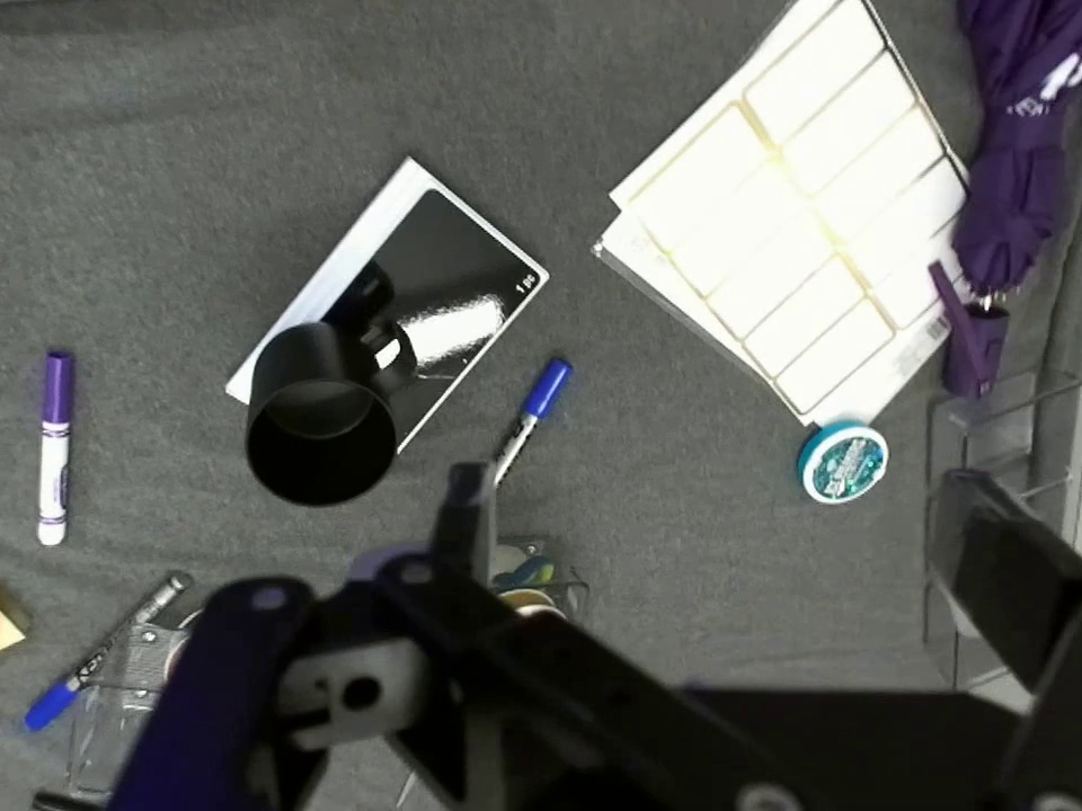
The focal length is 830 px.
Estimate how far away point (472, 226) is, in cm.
54.0
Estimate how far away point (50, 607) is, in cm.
59.2
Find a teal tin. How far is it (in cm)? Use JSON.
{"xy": [842, 464], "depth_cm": 74.5}
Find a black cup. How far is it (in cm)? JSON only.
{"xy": [304, 359], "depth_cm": 47.1}
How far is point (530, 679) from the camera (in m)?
0.09
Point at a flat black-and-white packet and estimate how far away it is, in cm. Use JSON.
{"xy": [444, 254], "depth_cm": 54.5}
